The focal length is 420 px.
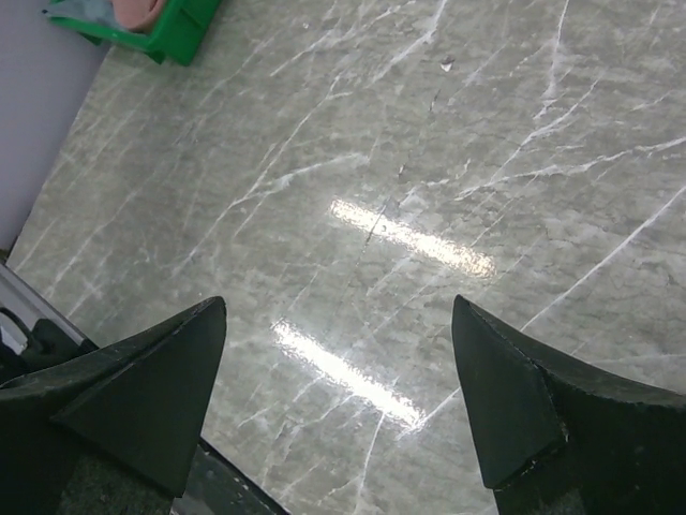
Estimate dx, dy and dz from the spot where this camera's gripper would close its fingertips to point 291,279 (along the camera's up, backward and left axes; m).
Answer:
(-0.004, -0.252, 0.052)

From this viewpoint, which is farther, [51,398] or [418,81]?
[418,81]

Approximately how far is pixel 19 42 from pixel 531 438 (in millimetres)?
749

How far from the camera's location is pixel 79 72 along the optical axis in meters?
0.621

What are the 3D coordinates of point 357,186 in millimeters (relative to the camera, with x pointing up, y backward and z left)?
(64, -393, -5)

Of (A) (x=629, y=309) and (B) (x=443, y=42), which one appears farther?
(B) (x=443, y=42)

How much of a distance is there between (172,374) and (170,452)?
20 mm

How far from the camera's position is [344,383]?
1.179 ft

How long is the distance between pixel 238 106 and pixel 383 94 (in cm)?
17.5

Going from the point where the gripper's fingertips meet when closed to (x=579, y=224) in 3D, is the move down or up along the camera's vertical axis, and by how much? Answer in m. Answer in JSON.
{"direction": "up", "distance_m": 0.041}

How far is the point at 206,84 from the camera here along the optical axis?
19.85 inches

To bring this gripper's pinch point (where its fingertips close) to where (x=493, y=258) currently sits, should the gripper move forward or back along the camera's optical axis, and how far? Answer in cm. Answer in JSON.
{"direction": "forward", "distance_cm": 18.2}

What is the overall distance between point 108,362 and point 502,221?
0.303 metres

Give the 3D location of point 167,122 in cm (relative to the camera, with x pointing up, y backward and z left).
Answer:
(16.4, -51.8, 22.8)

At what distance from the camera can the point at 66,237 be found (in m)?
0.554

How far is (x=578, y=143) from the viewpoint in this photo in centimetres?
32.3

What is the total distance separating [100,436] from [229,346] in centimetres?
35.0

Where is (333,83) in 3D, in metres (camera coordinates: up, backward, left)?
(0.175, -0.428, 0.018)

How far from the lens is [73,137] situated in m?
0.593

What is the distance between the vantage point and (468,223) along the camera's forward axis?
344mm

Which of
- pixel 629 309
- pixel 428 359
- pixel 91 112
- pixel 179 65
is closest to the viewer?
pixel 629 309

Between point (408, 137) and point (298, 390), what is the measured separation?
0.247 metres

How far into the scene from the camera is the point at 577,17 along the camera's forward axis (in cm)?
34.2

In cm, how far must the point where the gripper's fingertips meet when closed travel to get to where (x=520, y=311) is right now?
21.4

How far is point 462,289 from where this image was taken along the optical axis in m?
0.336

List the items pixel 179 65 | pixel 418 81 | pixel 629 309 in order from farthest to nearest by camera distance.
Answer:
1. pixel 179 65
2. pixel 418 81
3. pixel 629 309
